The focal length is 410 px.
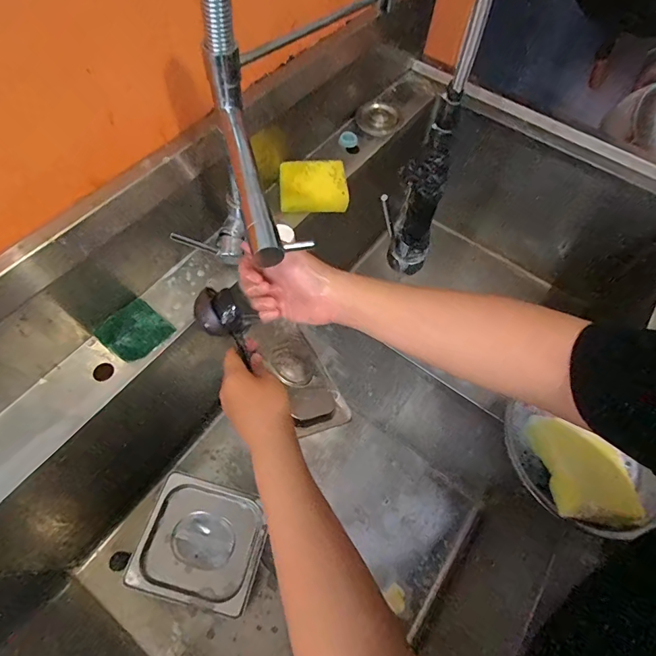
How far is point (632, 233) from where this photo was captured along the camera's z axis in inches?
30.35

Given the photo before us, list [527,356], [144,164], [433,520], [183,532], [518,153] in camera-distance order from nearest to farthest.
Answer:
[527,356], [144,164], [183,532], [433,520], [518,153]

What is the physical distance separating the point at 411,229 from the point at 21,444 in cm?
52.9

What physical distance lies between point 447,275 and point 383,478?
613 mm

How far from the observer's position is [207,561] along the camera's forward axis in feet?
1.937

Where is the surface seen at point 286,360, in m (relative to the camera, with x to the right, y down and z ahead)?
(-0.052, 0.040, 0.512)

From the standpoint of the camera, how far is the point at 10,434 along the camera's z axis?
478mm

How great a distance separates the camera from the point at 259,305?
44.6cm

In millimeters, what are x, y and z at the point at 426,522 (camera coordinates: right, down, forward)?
(173, 339, 716)

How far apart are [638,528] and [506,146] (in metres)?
0.683

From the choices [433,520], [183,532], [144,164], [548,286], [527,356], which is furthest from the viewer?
[548,286]

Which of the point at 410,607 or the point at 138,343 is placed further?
the point at 410,607

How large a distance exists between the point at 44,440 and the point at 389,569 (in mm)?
542

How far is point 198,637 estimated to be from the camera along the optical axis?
60.7 centimetres

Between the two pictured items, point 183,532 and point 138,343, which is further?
point 183,532

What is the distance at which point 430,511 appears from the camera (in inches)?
28.55

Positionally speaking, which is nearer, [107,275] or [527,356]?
[527,356]

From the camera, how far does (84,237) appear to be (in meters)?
0.518

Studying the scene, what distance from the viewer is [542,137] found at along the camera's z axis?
2.541 ft

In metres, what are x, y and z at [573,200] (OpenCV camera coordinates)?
(0.487, -0.254, 0.814)

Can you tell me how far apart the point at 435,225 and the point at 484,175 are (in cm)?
17.8

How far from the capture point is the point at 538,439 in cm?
44.5

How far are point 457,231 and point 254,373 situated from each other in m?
0.767
